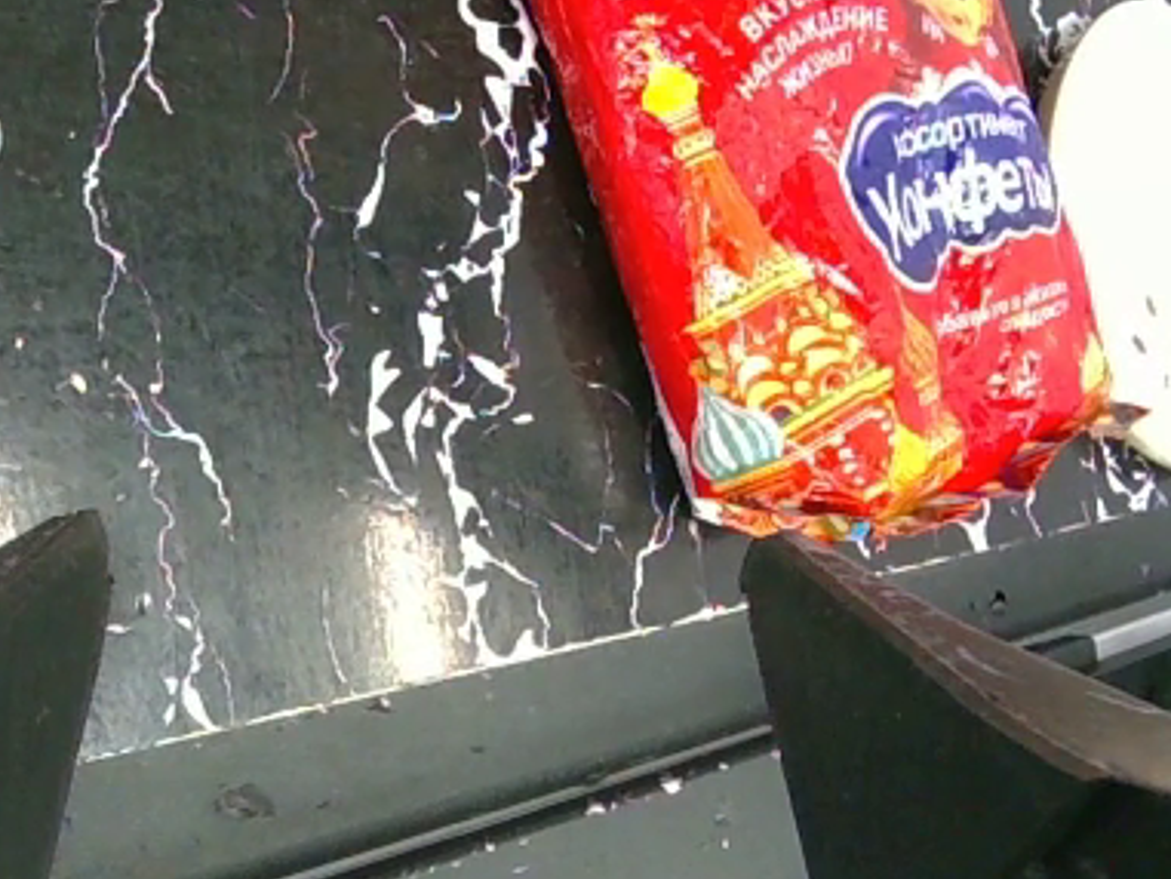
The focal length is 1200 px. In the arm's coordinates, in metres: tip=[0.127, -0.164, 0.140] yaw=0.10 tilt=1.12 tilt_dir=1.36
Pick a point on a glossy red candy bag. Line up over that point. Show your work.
Glossy red candy bag: pixel (816, 179)
Going straight down, the gripper lands at: (111, 575)
Gap right in the picture: about 0.177 m
Gap up in the picture: about 0.113 m
Picture right, in the arm's axes = (cos(yaw), sin(yaw)) = (cos(0.10), sin(0.10)) = (0.995, 0.100)
Picture up, in the arm's axes = (-sin(yaw), cos(yaw)) = (-0.100, 0.995)
Move = gap right * picture right + gap up * picture up = 0.177 * (0.995, 0.100) + 0.113 * (-0.100, 0.995) = (0.165, 0.130) m
Goal = tip + move = (0.127, -0.164) + (0.165, 0.130) = (0.292, -0.034) m
Length of the move = sqrt(0.165^2 + 0.130^2) = 0.210 m
Lined up to begin with (within 0.02 m)? 0.210 >= 0.02, so no
